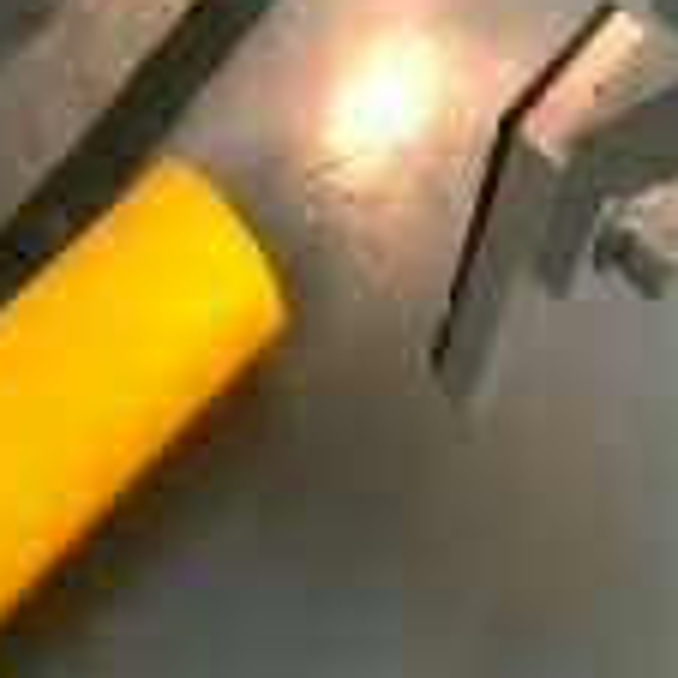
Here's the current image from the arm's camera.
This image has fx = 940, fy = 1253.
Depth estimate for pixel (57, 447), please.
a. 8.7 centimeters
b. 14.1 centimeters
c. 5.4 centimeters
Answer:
b
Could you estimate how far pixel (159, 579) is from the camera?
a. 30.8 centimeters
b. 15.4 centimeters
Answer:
b
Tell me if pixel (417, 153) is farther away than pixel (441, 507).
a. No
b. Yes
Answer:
b
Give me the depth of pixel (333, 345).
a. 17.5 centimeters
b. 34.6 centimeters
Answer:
a
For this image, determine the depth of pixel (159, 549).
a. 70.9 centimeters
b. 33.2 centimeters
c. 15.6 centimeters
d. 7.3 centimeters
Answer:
c
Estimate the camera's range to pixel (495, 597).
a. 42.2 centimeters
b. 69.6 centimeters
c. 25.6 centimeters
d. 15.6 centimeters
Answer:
d
